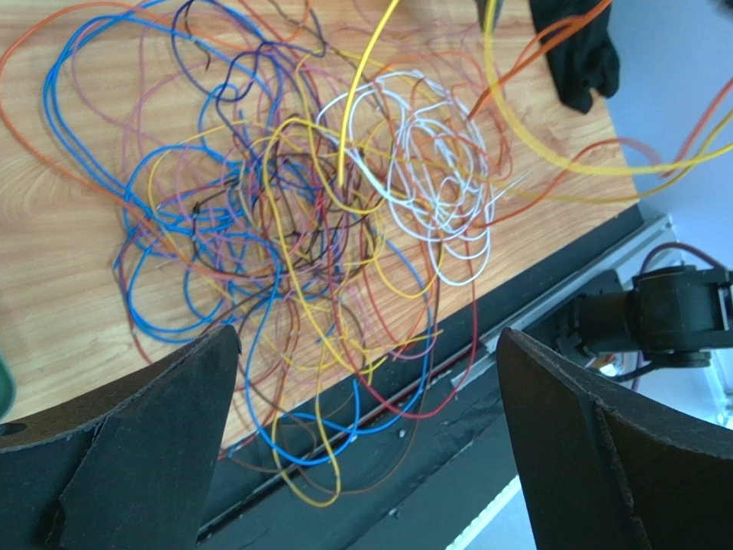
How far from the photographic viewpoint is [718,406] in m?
0.702

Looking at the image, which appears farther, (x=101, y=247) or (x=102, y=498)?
(x=101, y=247)

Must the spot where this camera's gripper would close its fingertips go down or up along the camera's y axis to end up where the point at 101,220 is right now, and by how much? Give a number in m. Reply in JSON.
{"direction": "up", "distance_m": 0.052}

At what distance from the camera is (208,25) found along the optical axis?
34.4 cm

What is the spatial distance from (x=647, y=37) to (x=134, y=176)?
0.673m

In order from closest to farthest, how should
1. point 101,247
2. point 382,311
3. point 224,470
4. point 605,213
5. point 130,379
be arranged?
point 130,379 → point 101,247 → point 224,470 → point 382,311 → point 605,213

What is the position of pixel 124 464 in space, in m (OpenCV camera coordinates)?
(-0.040, 0.031, 0.080)

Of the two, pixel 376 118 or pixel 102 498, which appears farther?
pixel 376 118

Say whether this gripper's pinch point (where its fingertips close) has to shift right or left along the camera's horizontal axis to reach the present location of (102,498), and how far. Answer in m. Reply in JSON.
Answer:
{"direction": "left", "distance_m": 0.040}

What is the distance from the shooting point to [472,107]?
49.8 cm

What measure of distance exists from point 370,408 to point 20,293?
23.1 cm

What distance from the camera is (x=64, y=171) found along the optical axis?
27.6 cm

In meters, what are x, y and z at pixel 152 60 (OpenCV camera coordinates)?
(-0.137, -0.137, 0.316)

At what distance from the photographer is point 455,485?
39.2 centimetres

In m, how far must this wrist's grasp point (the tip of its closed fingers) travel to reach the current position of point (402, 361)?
0.248

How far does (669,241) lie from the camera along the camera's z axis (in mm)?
709

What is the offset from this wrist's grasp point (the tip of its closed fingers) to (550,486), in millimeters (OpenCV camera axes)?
(39, 25, -44)

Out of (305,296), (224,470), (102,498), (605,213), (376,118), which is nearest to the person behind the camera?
(102,498)

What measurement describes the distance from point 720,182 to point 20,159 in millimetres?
761

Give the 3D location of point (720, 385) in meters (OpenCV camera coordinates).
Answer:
(0.516, 0.161, 0.712)

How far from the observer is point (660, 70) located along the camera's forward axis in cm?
65.3

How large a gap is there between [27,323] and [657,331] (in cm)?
46.2

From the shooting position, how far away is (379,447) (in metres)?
0.362

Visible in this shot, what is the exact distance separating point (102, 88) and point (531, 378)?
11.78 inches

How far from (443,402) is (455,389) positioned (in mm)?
17

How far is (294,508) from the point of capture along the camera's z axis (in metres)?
0.317

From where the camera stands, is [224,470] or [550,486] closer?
[550,486]
